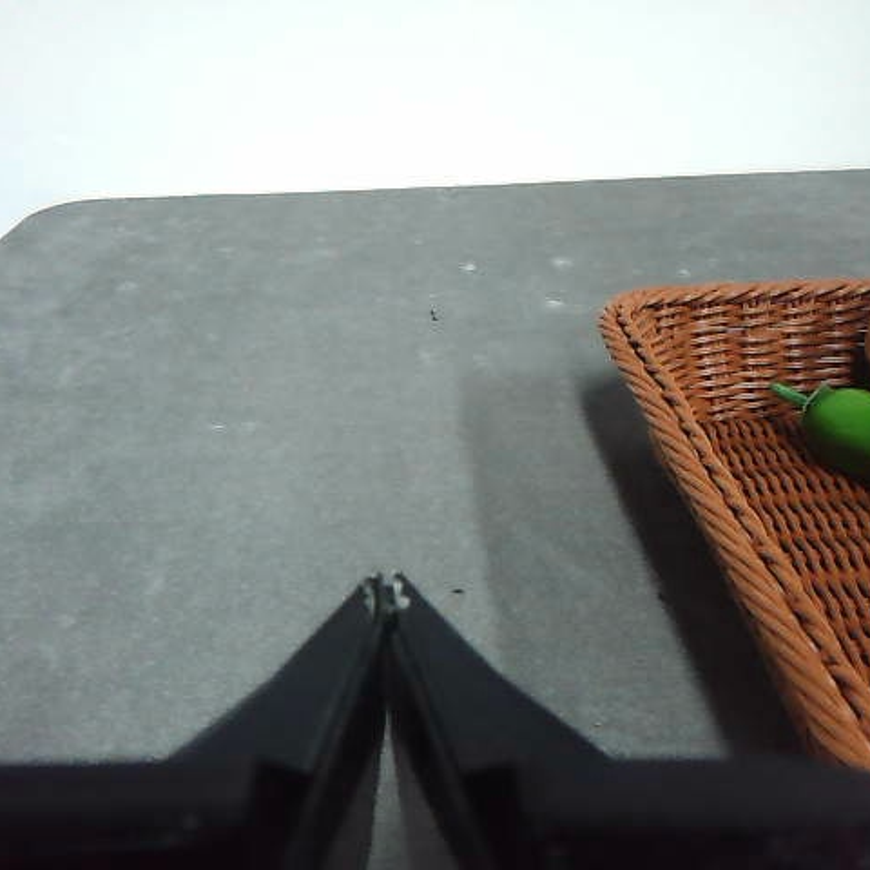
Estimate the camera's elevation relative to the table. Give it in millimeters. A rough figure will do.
214mm.
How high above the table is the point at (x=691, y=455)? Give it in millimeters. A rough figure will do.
63mm.
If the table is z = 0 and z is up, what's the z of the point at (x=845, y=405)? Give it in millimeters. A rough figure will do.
40mm.
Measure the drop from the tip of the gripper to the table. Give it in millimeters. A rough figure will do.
120mm.
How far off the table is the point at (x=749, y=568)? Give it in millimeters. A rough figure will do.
63mm.
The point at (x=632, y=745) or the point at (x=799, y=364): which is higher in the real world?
The point at (x=799, y=364).
